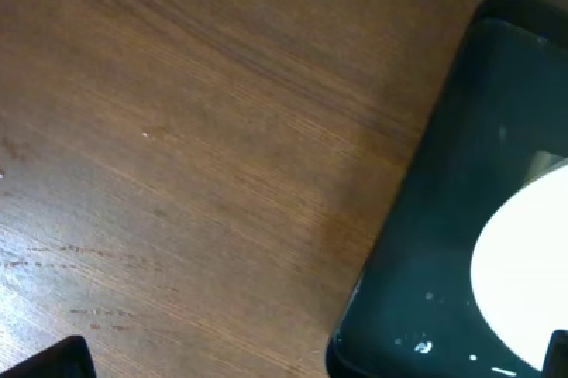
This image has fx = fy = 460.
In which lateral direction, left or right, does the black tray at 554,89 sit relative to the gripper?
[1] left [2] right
2

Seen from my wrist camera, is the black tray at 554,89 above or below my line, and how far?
up: 0.1 cm

